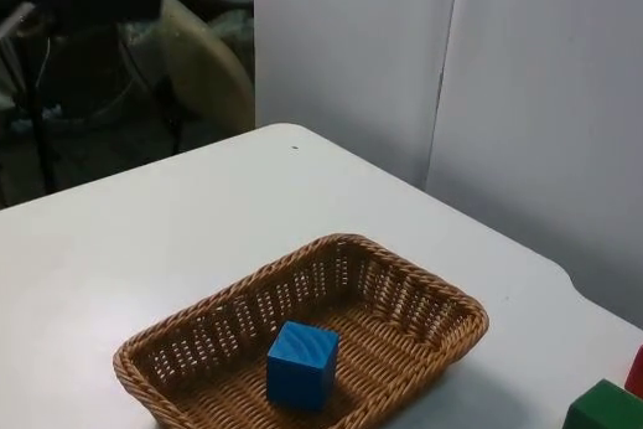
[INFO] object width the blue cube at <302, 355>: 6 centimetres
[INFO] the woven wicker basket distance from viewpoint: 68 centimetres
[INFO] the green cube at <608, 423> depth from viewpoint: 59 centimetres
